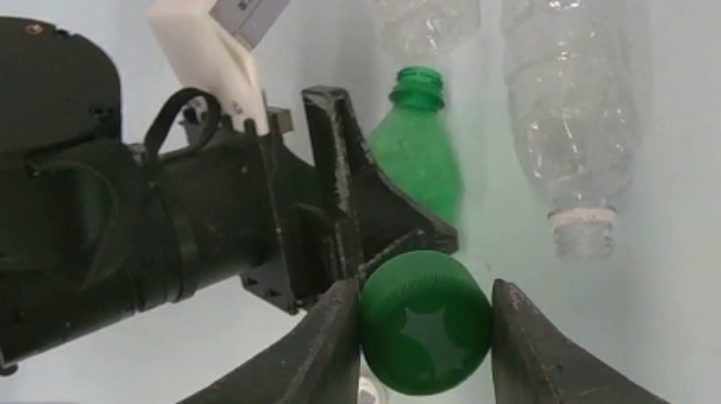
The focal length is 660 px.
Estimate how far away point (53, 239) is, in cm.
19.5
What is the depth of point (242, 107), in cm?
25.8
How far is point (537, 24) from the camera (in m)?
0.355
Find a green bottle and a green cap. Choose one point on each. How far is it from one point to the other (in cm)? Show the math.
Green bottle: at (412, 142), depth ≈ 36.1 cm
Green cap: at (427, 313), depth ≈ 13.8 cm
Gap across the image ≈ 6.4 cm
Depth gap = 36.1 − 13.8 = 22.3 cm
Total distance = √(gap across the image² + depth gap²) = √(6.4² + 22.3²) = 23.2 cm
